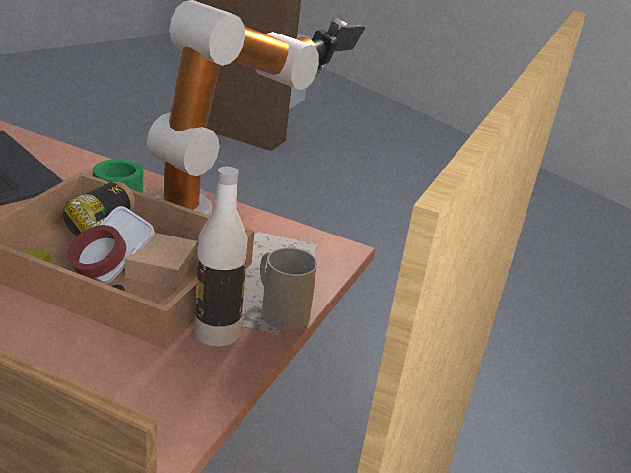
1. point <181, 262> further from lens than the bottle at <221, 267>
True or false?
True
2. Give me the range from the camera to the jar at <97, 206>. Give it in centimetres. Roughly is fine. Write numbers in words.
One hundred thirty-eight centimetres
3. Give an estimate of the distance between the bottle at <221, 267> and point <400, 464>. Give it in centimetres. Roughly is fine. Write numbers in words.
Forty-five centimetres
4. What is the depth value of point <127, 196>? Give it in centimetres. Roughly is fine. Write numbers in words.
One hundred forty-five centimetres
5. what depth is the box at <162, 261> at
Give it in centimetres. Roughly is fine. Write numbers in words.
One hundred thirty-five centimetres
